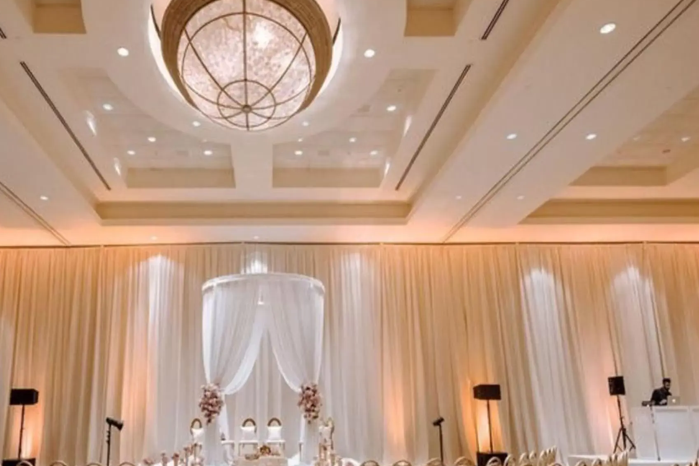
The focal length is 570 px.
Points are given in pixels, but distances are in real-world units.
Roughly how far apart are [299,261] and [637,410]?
7.28 m

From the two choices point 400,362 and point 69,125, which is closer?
point 69,125

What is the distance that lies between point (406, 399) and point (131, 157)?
281 inches

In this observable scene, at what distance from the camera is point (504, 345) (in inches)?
487

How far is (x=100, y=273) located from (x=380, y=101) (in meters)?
7.34

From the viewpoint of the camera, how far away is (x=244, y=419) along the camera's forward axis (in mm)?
10953

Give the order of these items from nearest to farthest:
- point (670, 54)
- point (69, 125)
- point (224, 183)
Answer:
point (670, 54)
point (69, 125)
point (224, 183)

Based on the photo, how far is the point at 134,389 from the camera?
11.0 m

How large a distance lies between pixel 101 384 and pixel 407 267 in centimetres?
689

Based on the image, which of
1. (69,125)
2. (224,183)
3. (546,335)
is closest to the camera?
(69,125)

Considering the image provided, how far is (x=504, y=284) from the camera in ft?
42.1

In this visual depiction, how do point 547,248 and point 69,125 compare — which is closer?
point 69,125

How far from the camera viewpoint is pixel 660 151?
34.0ft

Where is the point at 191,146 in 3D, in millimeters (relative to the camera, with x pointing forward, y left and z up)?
(9287, 2629, 1424)

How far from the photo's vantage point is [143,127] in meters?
8.57

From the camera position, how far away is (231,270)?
39.9 ft

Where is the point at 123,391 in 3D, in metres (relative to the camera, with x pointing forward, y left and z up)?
(10.98, 4.56, -3.20)

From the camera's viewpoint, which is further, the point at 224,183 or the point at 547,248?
the point at 547,248

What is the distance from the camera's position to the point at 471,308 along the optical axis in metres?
12.5

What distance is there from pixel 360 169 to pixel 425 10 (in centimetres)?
461

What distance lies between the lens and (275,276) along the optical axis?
9107 millimetres

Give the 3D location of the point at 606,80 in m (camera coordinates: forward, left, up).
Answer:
(6.68, -2.82, 1.68)

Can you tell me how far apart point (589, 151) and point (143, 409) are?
30.1 feet
